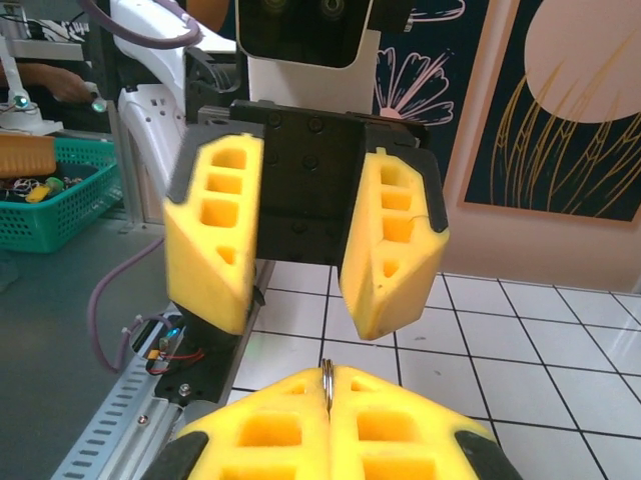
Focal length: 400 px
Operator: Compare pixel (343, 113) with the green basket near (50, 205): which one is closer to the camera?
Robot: Pixel (343, 113)
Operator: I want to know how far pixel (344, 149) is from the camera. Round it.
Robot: 16cm
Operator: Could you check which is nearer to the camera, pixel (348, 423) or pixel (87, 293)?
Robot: Pixel (348, 423)
